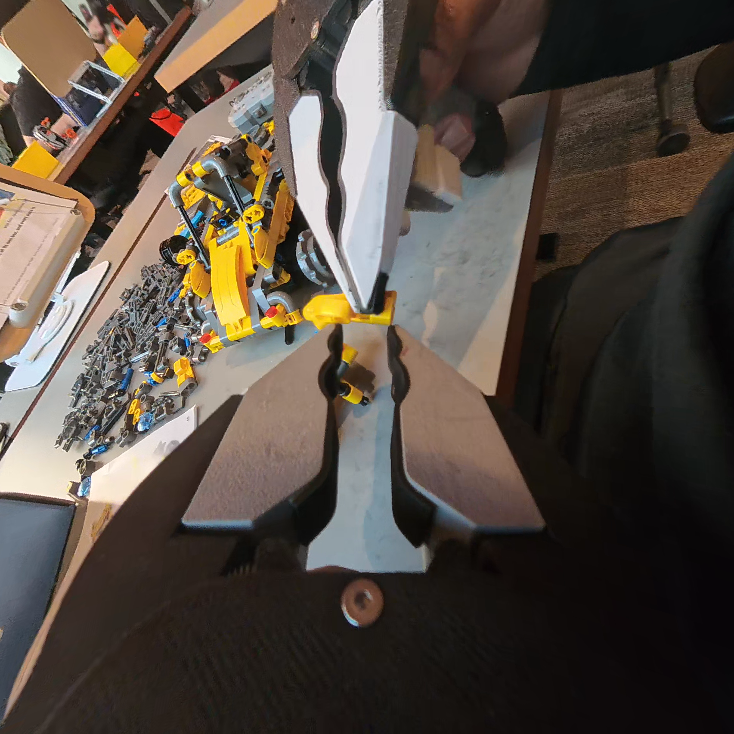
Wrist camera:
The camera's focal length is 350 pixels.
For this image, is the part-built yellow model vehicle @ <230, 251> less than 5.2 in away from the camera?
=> No.
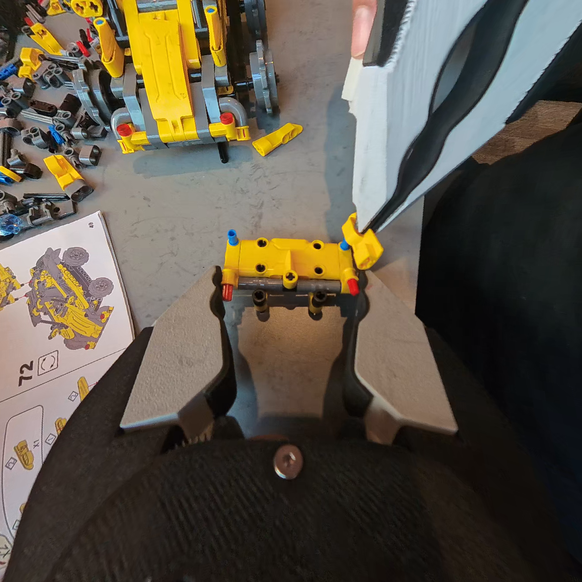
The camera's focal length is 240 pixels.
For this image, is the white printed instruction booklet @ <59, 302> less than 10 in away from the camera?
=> Yes.
